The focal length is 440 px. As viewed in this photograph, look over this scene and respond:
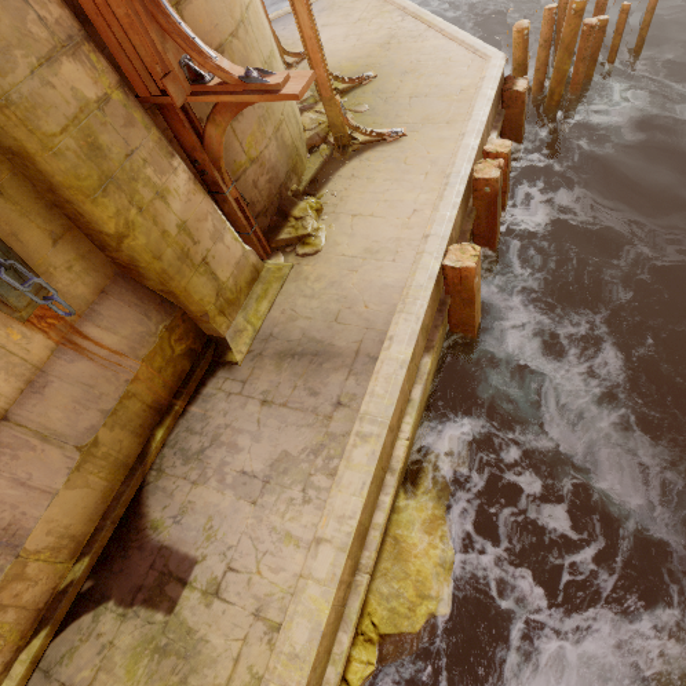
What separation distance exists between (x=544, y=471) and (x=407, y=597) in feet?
8.63

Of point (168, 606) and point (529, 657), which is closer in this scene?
point (168, 606)

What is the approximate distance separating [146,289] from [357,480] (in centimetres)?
294

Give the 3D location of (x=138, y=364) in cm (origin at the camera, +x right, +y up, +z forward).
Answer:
(-204, -20, 464)

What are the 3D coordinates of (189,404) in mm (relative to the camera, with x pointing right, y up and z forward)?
(-1716, -682, 5179)

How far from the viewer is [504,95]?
293 inches

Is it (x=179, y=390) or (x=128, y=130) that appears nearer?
(x=128, y=130)

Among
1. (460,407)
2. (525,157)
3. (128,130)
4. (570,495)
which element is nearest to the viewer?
(128,130)

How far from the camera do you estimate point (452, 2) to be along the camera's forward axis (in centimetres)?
1424

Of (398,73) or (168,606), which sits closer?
(168,606)

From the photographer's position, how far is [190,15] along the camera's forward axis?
14.6ft

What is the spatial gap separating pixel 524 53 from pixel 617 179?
3.11m

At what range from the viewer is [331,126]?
6774 millimetres

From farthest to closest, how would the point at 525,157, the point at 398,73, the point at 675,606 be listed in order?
the point at 525,157 → the point at 398,73 → the point at 675,606

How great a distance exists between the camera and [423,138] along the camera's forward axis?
671 centimetres

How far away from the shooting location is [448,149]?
6425 millimetres

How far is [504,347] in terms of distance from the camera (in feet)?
23.4

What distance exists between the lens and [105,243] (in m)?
4.28

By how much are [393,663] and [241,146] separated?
20.6 ft

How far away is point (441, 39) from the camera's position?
8.23 m

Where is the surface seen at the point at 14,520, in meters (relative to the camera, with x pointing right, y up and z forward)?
(-2.69, -1.45, 3.92)

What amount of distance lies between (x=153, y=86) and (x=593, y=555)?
7080 mm

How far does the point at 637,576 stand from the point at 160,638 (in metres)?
5.21
